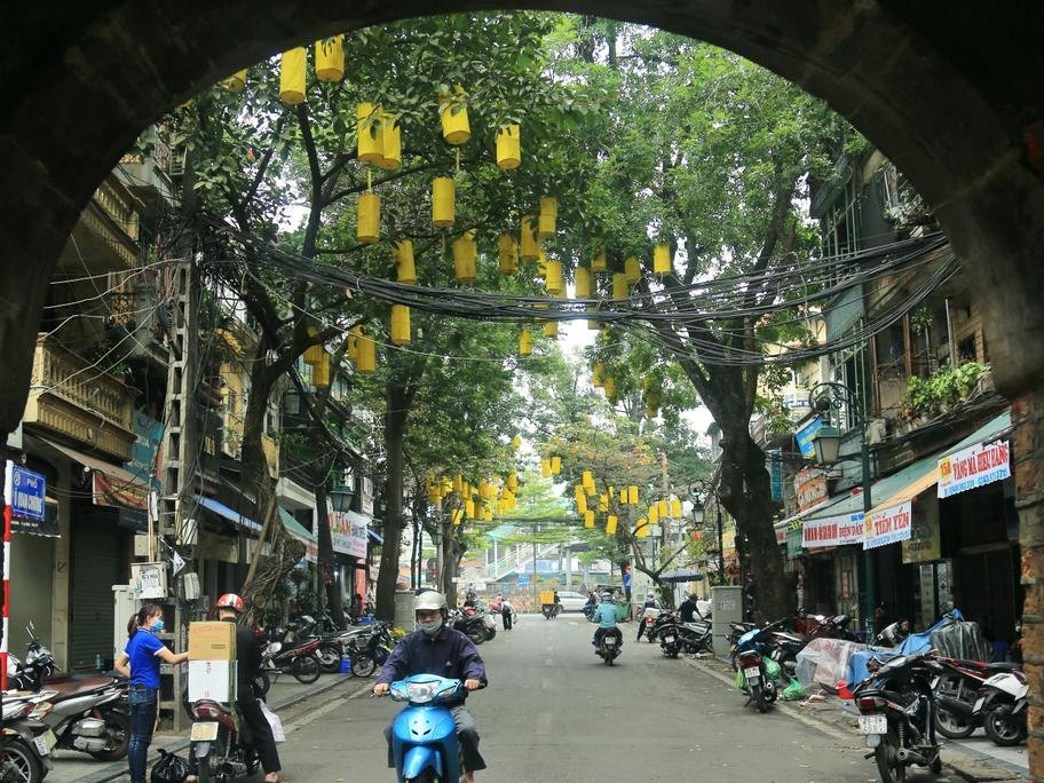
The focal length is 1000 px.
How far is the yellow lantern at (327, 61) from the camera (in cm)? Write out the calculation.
Edge pixels: (329, 37), (329, 81)
True span ≈ 34.8 cm
Apparent span = 81 − 37 = 44 px
Distance from the camera = focal length × true span ÷ apparent span = 1000 × 34.8 ÷ 44 = 790.9 cm
